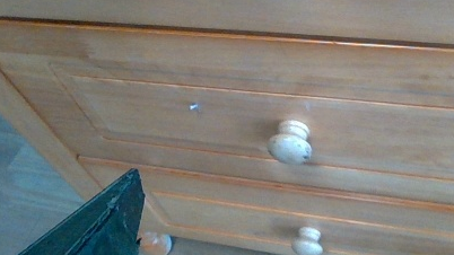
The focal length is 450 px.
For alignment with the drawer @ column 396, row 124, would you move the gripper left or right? right
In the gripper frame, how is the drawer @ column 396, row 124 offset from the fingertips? right by 5.1 cm, then down by 7.0 cm, then forward by 11.8 cm
